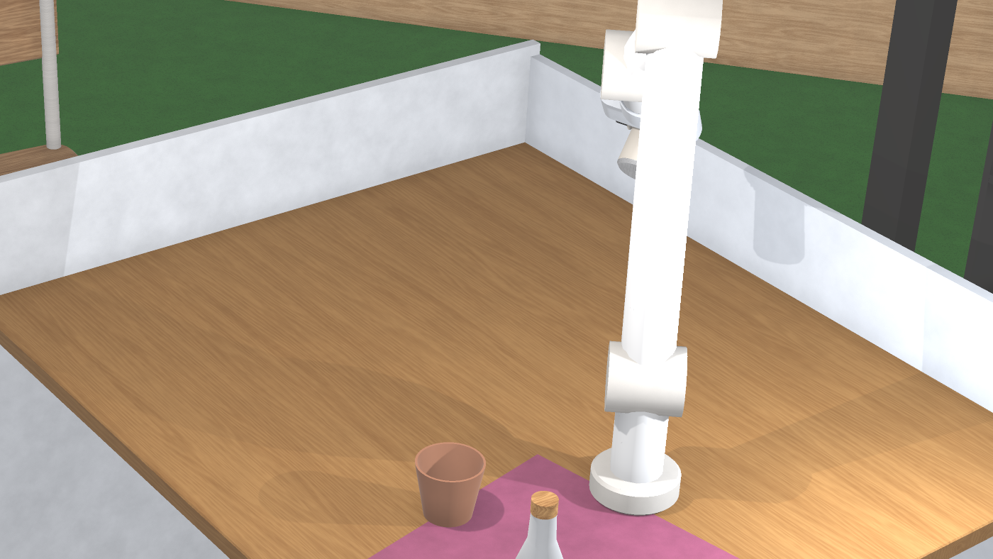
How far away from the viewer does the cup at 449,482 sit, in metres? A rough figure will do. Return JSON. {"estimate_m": 2.5}
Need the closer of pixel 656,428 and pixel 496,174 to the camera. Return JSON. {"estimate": "pixel 656,428"}
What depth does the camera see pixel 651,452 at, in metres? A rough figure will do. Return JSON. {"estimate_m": 2.6}
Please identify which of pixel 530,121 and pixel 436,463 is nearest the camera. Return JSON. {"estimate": "pixel 436,463"}
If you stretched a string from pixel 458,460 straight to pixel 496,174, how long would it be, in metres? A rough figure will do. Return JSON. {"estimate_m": 0.9}
